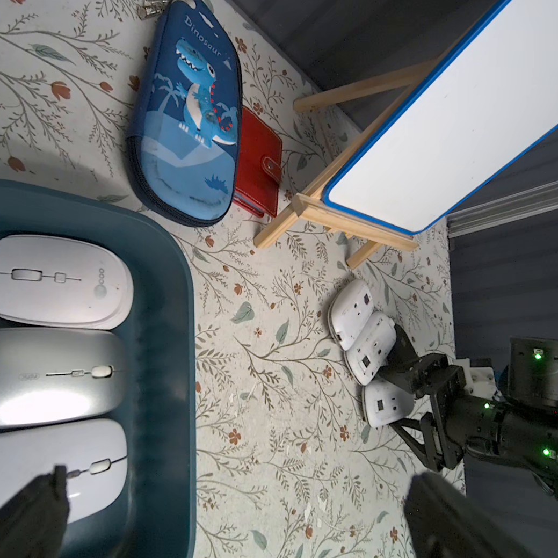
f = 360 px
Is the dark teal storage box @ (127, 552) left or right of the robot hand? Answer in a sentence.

Horizontally, the dark teal storage box @ (127, 552) is offset from the gripper to the left.

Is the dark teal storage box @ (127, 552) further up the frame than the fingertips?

No.

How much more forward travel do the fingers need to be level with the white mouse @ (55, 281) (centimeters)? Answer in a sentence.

Along where the gripper points, the separation between its tips and the white mouse @ (55, 281) is 15.0 centimeters.

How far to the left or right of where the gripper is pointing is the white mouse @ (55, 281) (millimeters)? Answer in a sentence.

Laterally, the white mouse @ (55, 281) lies away from the gripper tips by 115 millimeters to the left.

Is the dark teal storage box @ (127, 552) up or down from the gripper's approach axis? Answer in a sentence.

For pointing at the dark teal storage box @ (127, 552), the required vertical shift in the gripper's frame is down.

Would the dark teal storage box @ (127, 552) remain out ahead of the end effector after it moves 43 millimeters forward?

Yes

